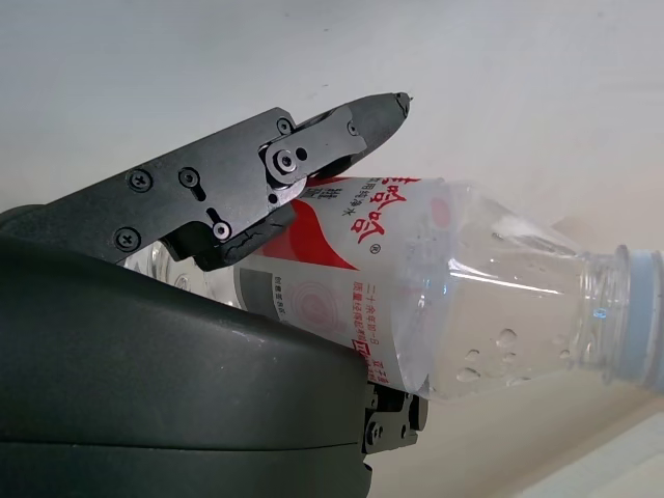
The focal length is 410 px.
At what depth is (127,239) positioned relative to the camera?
0.231 ft

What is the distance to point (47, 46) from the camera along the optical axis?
0.171 metres

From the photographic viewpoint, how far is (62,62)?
0.177 metres

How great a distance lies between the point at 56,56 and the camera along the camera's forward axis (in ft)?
0.573

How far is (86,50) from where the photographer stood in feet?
0.584

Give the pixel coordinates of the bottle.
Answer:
(436, 281)
